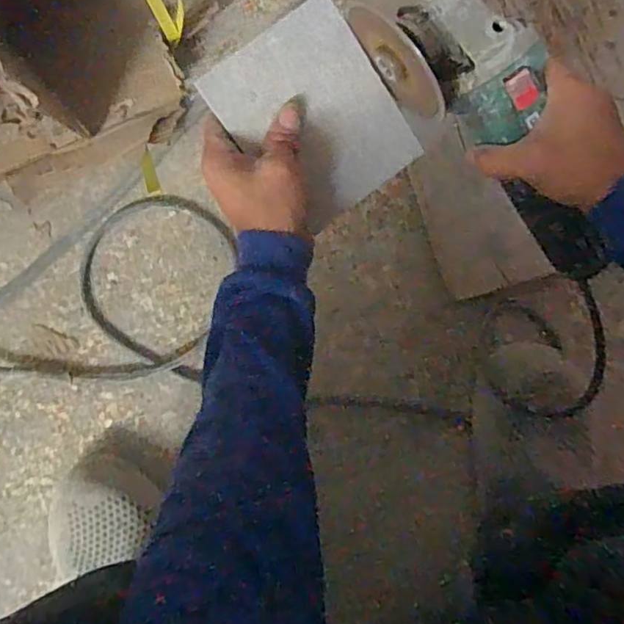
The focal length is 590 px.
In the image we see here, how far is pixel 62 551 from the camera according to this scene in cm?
56.9

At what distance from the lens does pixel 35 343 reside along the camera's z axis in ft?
1.900

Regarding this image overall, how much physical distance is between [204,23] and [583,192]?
39.6cm

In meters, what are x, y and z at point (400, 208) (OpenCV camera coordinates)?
(0.087, -0.108, 0.597)

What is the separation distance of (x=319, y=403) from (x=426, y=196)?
0.746ft

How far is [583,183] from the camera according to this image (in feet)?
1.306

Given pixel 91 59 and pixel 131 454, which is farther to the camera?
pixel 131 454

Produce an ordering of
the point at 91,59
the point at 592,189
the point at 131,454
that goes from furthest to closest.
the point at 131,454
the point at 91,59
the point at 592,189

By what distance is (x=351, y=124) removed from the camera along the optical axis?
16.77 inches

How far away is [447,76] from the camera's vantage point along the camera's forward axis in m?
0.380

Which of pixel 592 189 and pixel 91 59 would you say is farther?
pixel 91 59

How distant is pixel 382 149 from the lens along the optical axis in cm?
43.9

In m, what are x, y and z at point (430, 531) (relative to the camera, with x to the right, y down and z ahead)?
(0.094, 0.174, 0.564)

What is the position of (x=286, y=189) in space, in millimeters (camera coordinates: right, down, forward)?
(-17, -82, 378)

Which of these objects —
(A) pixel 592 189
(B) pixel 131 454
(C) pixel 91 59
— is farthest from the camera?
(B) pixel 131 454

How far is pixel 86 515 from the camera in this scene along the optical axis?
1.817ft

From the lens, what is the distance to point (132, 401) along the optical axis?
0.596 m

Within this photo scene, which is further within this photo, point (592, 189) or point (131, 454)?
point (131, 454)

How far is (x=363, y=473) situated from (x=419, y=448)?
5.7 cm

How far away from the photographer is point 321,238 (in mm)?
601

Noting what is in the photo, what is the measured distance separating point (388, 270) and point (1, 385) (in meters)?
0.399

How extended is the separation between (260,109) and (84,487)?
0.377 meters

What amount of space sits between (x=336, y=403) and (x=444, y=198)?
225 millimetres
